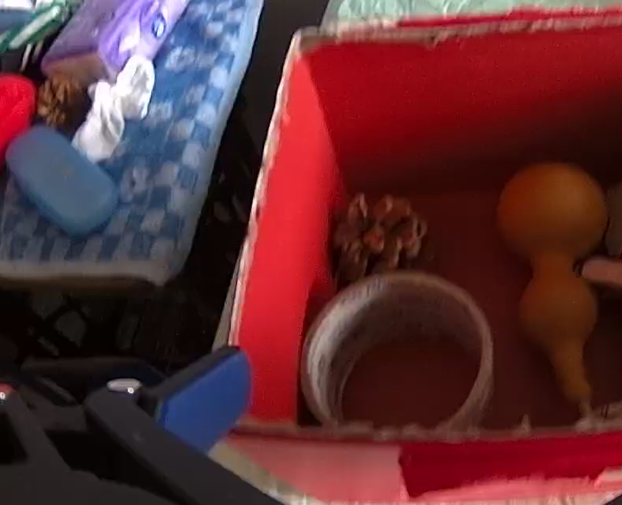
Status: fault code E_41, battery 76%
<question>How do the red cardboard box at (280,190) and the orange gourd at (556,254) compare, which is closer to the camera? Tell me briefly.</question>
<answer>The red cardboard box is nearer the lens.</answer>
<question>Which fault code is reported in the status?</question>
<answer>E_41</answer>
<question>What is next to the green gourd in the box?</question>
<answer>The gourd is orange-brown rather than green, and a roll of tape is near it.</answer>
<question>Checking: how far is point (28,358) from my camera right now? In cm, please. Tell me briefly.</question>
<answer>About 102.6cm from the camera.</answer>
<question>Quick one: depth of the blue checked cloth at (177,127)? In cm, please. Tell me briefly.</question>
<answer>Close to 49.6cm.</answer>
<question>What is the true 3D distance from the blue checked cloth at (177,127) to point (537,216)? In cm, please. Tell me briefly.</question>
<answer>Roughly 32.6cm.</answer>
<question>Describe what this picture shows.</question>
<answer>An open red box holds a pine cone, a tape roll and a gourd, with a blue checked cloth and several objects beside it and part of a black and blue gripper in front.</answer>
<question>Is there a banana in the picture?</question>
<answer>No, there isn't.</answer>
